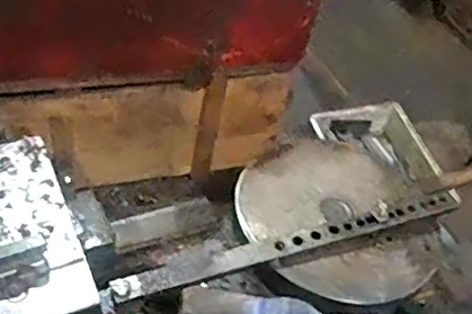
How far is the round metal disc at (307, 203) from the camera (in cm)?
60.6
